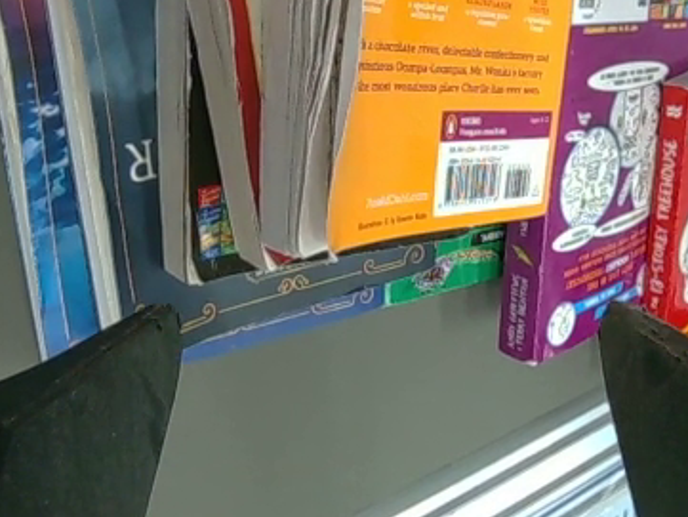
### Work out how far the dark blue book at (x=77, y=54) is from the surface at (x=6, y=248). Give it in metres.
It's about 0.087 m.

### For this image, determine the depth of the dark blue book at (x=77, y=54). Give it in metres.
Depth: 0.226 m.

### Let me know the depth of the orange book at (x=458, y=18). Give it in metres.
Maybe 0.239 m.

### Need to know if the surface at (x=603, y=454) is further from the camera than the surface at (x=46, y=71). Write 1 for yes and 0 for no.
1

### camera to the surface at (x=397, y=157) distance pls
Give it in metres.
I'd estimate 0.237 m.

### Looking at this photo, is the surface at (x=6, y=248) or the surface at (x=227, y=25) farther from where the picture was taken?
The surface at (x=6, y=248), it's more distant.

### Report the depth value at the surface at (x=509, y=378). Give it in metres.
I'd say 0.439 m.

